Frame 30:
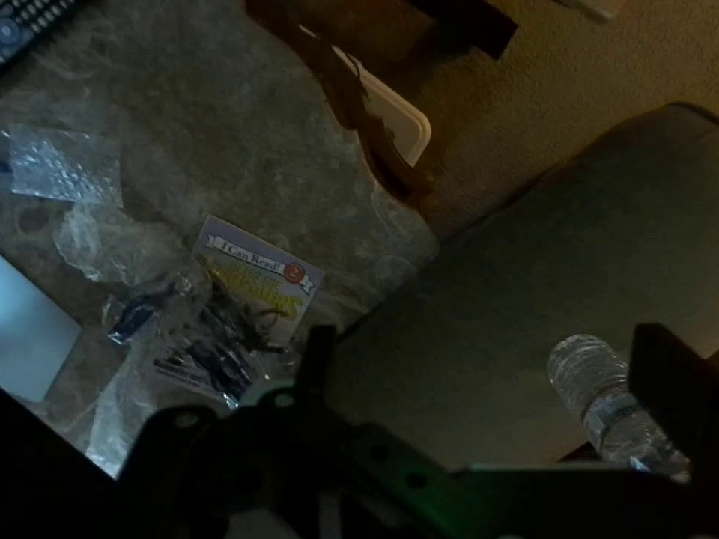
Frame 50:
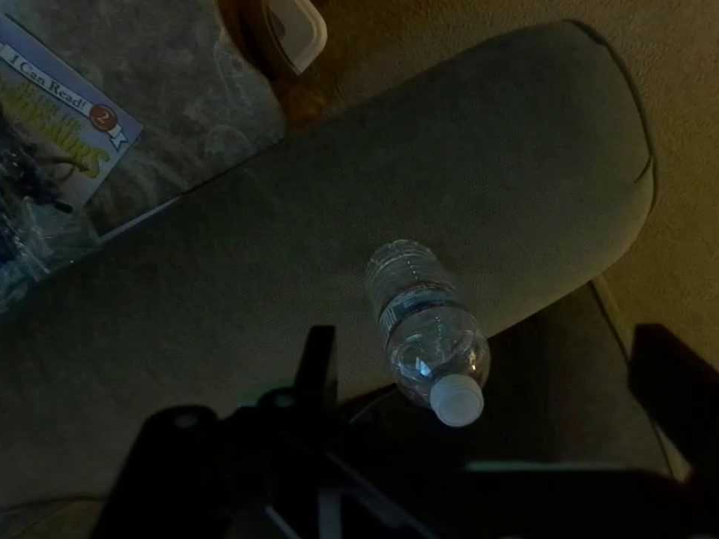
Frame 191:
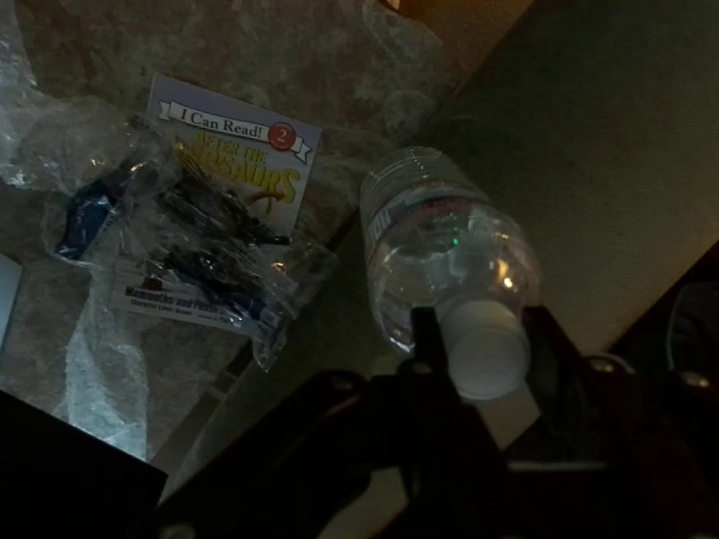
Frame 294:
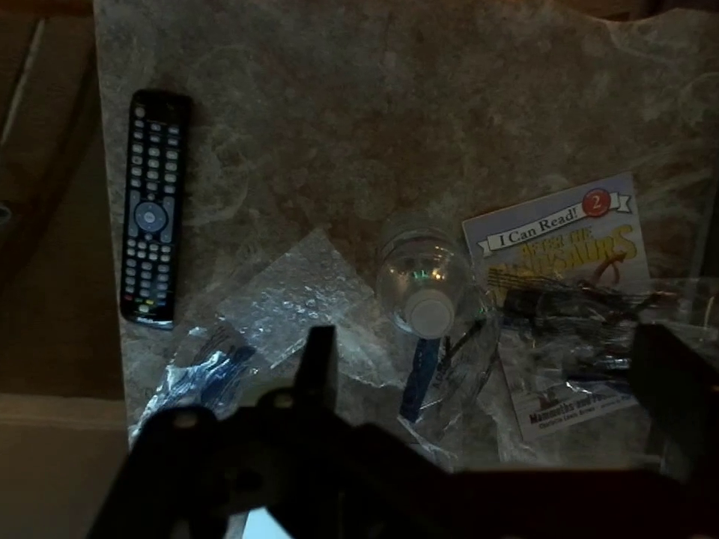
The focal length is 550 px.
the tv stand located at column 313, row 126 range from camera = 48 centimeters.
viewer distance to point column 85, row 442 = 108 centimeters.
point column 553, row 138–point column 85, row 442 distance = 103 centimeters.
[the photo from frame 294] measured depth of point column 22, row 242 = 117 centimeters.
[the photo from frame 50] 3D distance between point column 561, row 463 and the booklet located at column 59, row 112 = 74 centimeters.
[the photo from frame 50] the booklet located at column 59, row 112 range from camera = 56 centimeters.
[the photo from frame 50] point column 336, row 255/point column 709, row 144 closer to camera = Point column 336, row 255.
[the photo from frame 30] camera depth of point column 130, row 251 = 66 centimeters.
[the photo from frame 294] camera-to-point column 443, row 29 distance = 46 centimeters.
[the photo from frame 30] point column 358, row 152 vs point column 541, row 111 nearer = Point column 358, row 152.
